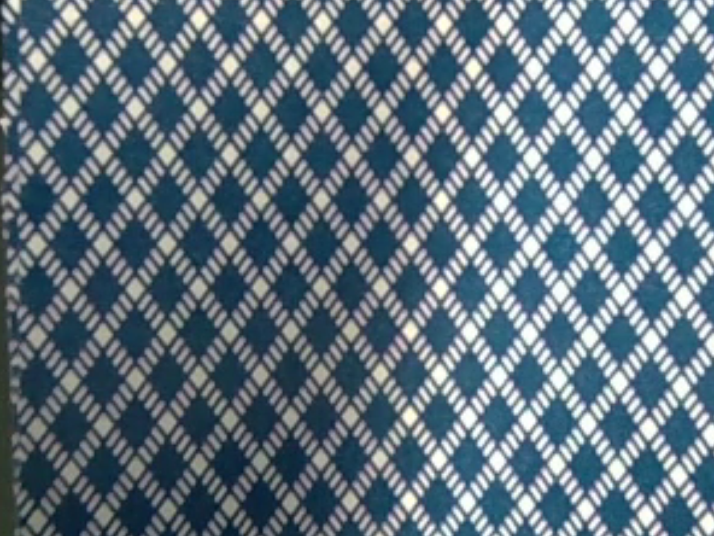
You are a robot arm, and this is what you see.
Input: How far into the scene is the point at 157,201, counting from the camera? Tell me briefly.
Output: The camera is separated from the point at 157,201 by 6.6cm.
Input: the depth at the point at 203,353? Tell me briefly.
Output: Seen from the camera, the point at 203,353 lies at a depth of 6.7cm.
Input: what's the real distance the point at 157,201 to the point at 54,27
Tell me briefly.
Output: Between the point at 157,201 and the point at 54,27, the distance is 1.4cm.
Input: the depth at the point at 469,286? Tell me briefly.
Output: The camera is separated from the point at 469,286 by 6.5cm.
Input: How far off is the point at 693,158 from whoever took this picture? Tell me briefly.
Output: Looking through the camera, the point at 693,158 is about 6.3cm away.
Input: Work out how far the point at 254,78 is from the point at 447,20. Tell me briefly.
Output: The distance separating the point at 254,78 and the point at 447,20 is roughly 1.4cm.
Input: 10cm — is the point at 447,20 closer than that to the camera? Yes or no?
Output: Yes
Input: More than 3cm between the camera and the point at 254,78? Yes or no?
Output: Yes
